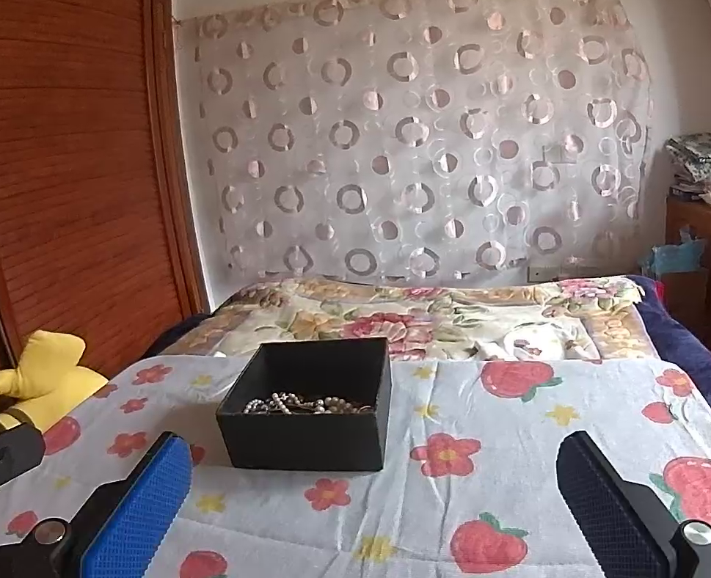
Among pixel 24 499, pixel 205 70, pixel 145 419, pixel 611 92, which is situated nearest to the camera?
pixel 24 499

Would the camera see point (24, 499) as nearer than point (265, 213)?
Yes

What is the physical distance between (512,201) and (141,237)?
1.623 meters

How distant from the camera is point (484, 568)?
0.226m

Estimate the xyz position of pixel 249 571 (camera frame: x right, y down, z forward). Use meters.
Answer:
(-0.070, 0.179, 0.244)

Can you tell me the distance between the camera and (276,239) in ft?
7.725

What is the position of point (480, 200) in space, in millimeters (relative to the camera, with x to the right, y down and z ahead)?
(597, -427, 2085)

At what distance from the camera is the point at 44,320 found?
2.861 ft

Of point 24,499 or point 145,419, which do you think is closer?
point 24,499

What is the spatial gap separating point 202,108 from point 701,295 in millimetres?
2573

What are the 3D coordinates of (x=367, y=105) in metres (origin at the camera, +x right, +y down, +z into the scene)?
(0.050, -0.883, 2.050)

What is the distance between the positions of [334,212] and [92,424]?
1.906 meters

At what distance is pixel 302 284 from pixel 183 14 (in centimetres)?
178.5

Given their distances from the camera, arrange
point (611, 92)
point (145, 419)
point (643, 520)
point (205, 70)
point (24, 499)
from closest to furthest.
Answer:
point (643, 520)
point (24, 499)
point (145, 419)
point (611, 92)
point (205, 70)

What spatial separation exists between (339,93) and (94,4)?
1.310 m

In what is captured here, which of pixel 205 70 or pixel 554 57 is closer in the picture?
pixel 554 57

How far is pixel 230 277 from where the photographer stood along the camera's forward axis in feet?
8.110

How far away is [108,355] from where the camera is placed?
1085 millimetres

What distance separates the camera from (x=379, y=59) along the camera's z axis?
196.6cm

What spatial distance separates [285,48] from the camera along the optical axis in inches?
80.09

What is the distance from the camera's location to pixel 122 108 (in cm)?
113.8

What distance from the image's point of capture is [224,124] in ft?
7.262

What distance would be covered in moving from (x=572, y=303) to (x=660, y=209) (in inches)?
44.97
